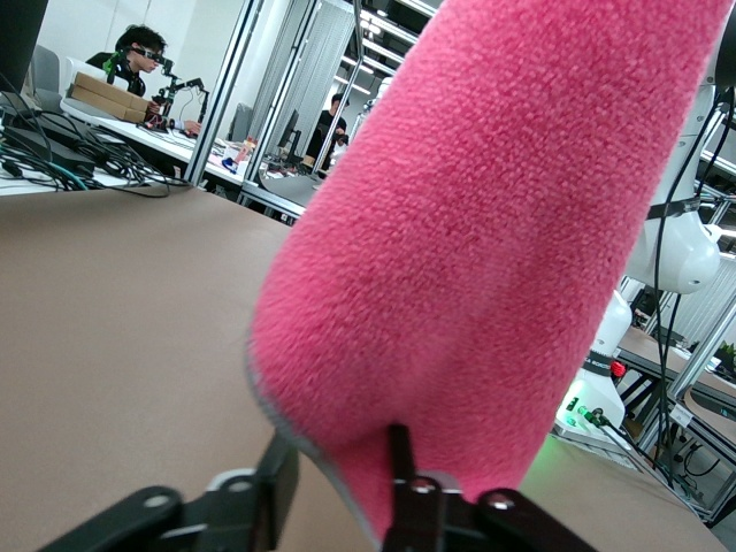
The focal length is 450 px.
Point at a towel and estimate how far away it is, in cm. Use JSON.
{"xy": [482, 229], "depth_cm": 12.9}
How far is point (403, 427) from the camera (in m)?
0.141
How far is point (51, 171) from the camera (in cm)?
87.8
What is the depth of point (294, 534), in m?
0.330
